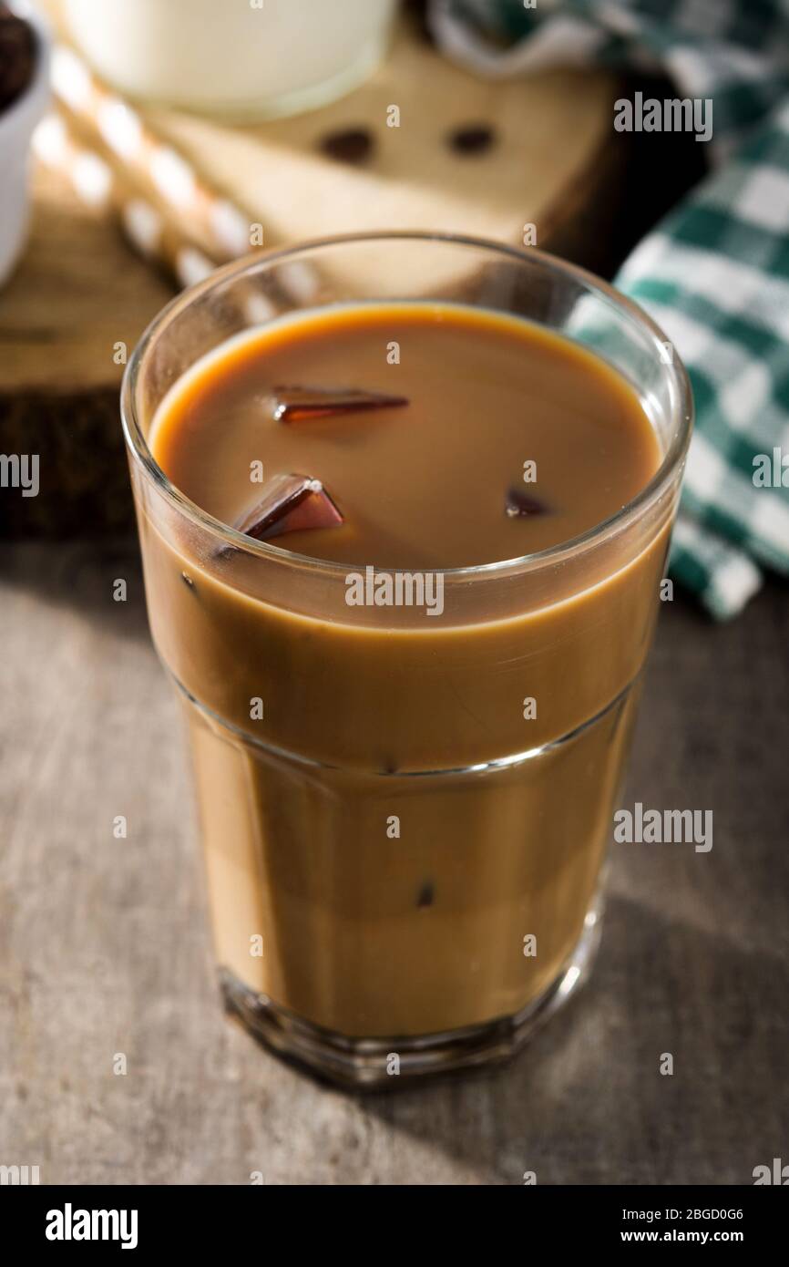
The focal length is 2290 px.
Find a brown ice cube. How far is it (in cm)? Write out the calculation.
Position in the image: (327, 402)
Edge pixels: (271, 403), (406, 399)
Span in the image = √((406 - 271)² + (403 - 399)²) = 135 px
True span ≈ 2.1 cm
Depth = focal length · true span / span in the image = 2290 · 2.1 / 135 = 35.6 cm
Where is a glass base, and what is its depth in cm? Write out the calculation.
Position in the image: (405, 1051)
Edge pixels: (272, 1051), (588, 974)
Span in the image = √((588 - 272)² + (1051 - 974)²) = 325 px
True span ≈ 5.7 cm
Depth = focal length · true span / span in the image = 2290 · 5.7 / 325 = 40.2 cm
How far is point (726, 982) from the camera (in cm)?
41.4
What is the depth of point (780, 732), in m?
0.463
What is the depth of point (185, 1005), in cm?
41.1
